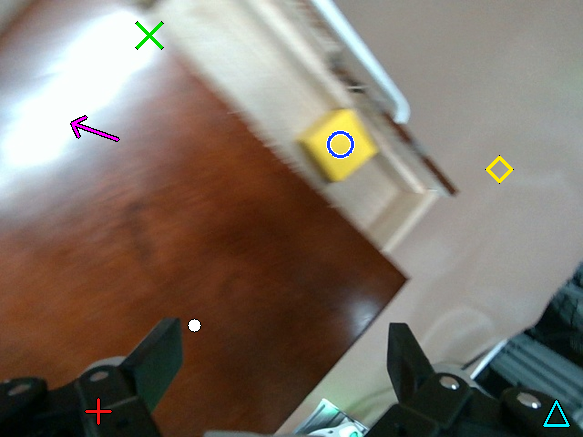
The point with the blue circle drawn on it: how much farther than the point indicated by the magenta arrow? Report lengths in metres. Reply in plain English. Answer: Looks like 0.149 meters.
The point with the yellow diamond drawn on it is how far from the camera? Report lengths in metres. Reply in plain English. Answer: It's 0.594 meters away.
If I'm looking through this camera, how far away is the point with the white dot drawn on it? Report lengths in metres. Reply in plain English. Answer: Roughly 0.280 meters.
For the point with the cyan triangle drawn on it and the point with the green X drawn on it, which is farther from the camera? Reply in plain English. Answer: The point with the green X drawn on it is more distant.
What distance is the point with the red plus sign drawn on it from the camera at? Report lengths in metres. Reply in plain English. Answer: It's 0.092 meters away.
